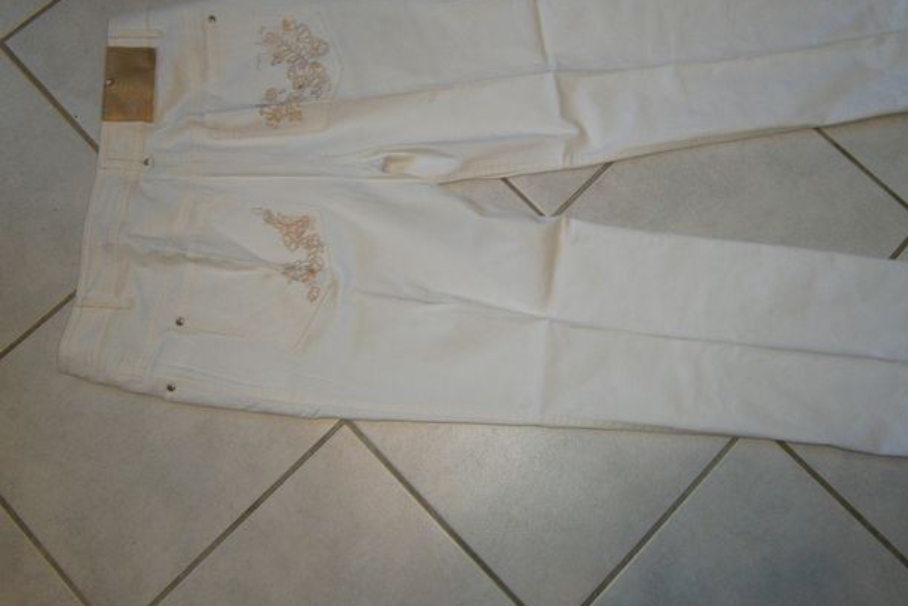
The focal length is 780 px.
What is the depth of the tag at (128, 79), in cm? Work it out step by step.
Opposite edges: (128, 46), (128, 122)
Physical span ≈ 8.9 cm
Span in pixels = 122 - 46 = 76 px
Distance = focal length * physical span / span in pixels = 780 * 8.9 / 76 = 91.3 cm
